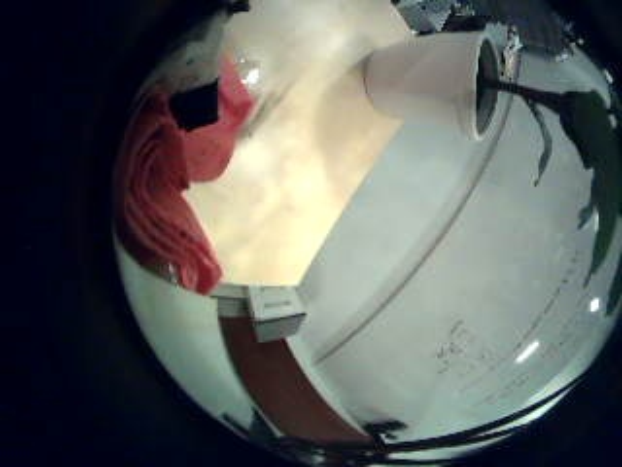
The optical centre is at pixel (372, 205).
<question>How much distance separates the camera from point (374, 78)? Give it in centimeters. Just the number.</question>
<answer>20.5</answer>
<question>Which object lies further away from the lens, point (411, 86) or point (492, 261)?</question>
<answer>point (492, 261)</answer>
<question>depth check: point (251, 255) beyond point (436, 84)? Write 1 for yes and 0 for no.</question>
<answer>1</answer>
<question>Find the distance between point (411, 86) and point (387, 96). Give it in centimeters. Just the number.</question>
<answer>5.8</answer>
